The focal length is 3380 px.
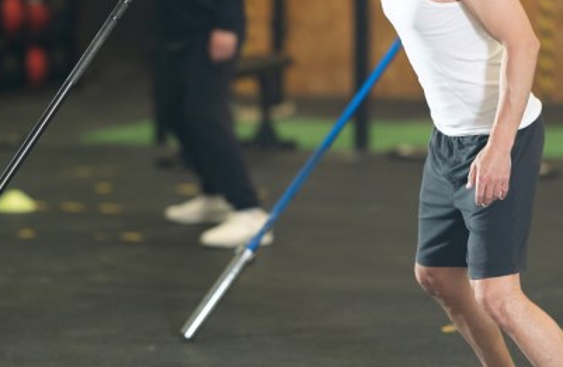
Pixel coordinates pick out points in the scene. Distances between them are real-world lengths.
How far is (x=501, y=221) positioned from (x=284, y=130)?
13.2 meters

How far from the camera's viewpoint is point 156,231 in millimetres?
13807

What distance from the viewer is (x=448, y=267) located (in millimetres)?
7867

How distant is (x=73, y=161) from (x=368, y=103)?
1.98m

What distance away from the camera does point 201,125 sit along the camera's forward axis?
1312 cm

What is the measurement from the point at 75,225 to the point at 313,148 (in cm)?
494

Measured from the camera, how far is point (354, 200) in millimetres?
15245

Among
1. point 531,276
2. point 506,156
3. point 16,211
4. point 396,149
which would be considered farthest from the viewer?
point 396,149

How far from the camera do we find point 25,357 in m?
9.68

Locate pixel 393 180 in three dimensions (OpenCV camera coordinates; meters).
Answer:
(0.54, -0.01, 16.37)

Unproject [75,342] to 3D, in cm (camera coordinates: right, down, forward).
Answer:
(-61, 47, 1005)

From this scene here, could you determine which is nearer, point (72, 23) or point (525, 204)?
point (525, 204)

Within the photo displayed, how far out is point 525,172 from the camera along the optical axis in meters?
7.44

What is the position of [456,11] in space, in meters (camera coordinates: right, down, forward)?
(0.37, -0.37, 7.23)

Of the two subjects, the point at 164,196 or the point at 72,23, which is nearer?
the point at 164,196

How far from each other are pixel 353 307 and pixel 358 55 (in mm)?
7237

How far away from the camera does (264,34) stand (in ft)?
76.4

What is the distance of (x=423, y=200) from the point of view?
25.8 ft

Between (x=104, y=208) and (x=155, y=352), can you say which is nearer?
(x=155, y=352)

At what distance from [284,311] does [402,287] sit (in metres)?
0.82

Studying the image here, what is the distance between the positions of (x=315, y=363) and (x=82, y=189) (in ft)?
21.2

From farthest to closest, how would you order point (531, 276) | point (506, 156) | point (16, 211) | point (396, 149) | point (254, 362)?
point (396, 149), point (16, 211), point (531, 276), point (254, 362), point (506, 156)

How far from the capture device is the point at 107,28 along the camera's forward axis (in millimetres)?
7143
